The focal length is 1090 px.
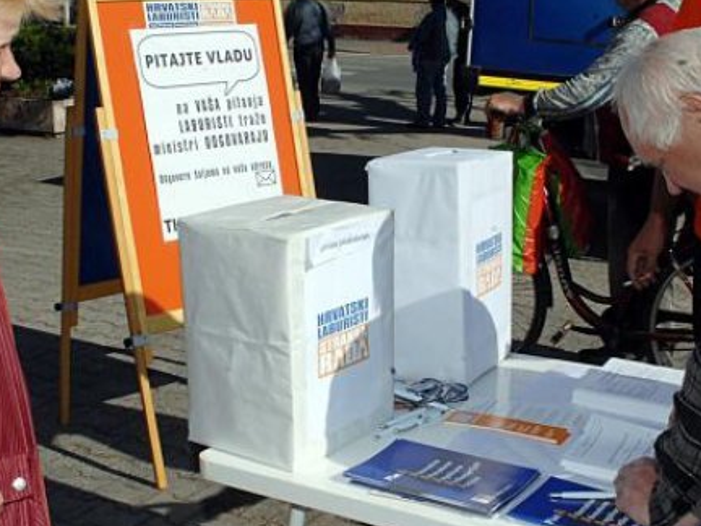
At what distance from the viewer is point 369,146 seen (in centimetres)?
1315

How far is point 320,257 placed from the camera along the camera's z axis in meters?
2.05

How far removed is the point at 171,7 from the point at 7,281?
317cm

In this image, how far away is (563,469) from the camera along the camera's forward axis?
2158mm

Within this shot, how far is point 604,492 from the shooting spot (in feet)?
6.75

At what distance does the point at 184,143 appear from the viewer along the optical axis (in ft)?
14.2

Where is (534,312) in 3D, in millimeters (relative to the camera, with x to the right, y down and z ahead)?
(884, 236, 5251)

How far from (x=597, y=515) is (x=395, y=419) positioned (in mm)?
559

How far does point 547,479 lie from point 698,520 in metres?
0.35

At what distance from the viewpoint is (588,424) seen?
237cm

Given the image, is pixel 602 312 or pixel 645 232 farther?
pixel 602 312

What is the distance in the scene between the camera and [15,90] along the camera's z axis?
527 inches

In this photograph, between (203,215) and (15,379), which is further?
(203,215)

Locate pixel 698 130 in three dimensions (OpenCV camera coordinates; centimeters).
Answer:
(56, -21, 173)

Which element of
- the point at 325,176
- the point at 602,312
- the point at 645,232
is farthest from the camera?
the point at 325,176

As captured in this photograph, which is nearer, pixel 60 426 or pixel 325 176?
pixel 60 426

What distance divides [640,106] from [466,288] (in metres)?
0.87

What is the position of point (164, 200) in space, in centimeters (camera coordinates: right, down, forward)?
(-73, -25, 428)

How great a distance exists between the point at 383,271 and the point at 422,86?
1269cm

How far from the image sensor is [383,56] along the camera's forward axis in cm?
2973

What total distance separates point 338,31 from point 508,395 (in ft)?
108

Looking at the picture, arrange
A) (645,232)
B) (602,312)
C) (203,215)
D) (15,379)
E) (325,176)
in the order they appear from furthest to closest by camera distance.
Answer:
(325,176) → (602,312) → (645,232) → (203,215) → (15,379)

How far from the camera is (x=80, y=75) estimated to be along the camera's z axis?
434cm
